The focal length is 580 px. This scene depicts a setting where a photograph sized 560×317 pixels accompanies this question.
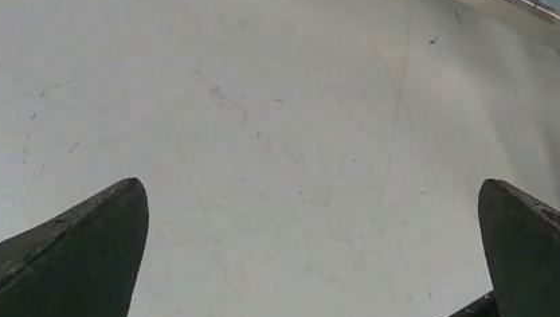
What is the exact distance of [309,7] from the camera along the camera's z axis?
54.8 centimetres

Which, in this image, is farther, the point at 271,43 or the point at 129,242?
the point at 271,43

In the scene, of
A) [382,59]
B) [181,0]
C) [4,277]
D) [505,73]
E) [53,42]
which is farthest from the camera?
[505,73]

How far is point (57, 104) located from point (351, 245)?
27.3 cm

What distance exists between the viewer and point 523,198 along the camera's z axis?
120 millimetres

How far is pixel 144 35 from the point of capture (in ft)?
1.617

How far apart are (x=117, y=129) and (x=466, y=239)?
13.40 inches

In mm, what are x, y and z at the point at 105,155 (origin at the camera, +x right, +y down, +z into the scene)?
(-137, -3, 466)

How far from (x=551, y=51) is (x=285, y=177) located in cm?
36.2

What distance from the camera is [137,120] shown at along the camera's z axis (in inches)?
18.86

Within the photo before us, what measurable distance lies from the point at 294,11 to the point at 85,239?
0.459m

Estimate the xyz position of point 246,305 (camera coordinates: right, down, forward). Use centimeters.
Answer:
(-2.6, 11.9, 48.1)

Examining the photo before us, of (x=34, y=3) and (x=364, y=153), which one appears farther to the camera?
(x=364, y=153)

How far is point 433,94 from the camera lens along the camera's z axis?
57.5 cm

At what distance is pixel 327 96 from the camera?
53.8 centimetres

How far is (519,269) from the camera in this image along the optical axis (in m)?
0.118

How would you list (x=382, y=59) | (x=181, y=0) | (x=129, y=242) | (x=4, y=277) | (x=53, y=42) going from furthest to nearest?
(x=382, y=59) > (x=181, y=0) > (x=53, y=42) > (x=129, y=242) > (x=4, y=277)

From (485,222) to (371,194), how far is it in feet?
1.295

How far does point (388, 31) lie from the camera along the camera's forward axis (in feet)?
1.879

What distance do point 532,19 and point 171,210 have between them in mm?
389

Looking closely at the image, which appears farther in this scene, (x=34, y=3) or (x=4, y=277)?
(x=34, y=3)

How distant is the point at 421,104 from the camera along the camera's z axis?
0.570 meters

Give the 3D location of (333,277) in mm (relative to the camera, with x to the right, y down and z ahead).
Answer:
(48, 103, 509)
